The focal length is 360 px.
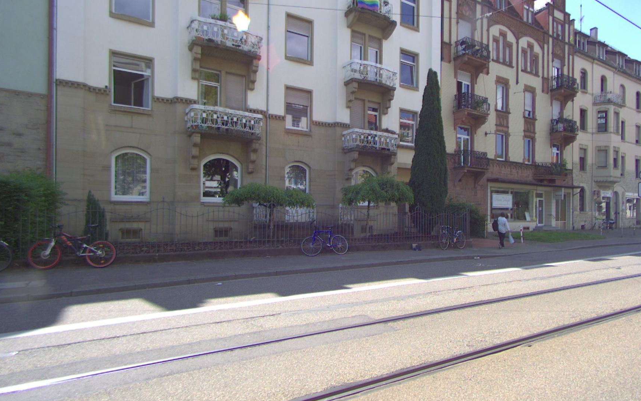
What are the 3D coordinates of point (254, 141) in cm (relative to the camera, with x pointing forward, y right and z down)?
(1608, -290, -247)

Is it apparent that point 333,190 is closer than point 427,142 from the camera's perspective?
No

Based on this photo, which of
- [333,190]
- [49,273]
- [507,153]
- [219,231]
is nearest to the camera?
[49,273]

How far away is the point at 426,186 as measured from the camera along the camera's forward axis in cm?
1525

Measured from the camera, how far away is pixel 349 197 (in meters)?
15.0

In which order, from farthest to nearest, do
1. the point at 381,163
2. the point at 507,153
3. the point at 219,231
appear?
the point at 507,153 > the point at 381,163 > the point at 219,231

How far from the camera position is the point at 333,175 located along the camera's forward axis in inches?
753

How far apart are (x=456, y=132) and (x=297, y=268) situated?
19.2 m

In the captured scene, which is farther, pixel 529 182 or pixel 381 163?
pixel 529 182

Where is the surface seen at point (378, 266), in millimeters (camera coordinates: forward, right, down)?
(9631, 1539, 1699)

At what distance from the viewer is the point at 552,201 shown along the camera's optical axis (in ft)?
98.3

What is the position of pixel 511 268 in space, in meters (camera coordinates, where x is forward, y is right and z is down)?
(9.41, 5.03, 1.74)

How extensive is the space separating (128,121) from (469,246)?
14.7 metres

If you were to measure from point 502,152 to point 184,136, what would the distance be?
22.4 meters

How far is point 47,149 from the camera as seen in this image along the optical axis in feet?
44.3

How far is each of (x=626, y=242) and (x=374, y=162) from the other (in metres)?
13.6

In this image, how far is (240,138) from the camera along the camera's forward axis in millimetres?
16510

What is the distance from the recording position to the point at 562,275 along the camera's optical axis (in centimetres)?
852

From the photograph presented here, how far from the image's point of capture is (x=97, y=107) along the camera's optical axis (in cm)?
1434

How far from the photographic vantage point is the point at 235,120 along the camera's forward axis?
16.0 meters

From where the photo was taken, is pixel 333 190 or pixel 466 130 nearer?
pixel 333 190

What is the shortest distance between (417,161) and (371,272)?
8.11 meters

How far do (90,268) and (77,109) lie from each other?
26.1 ft
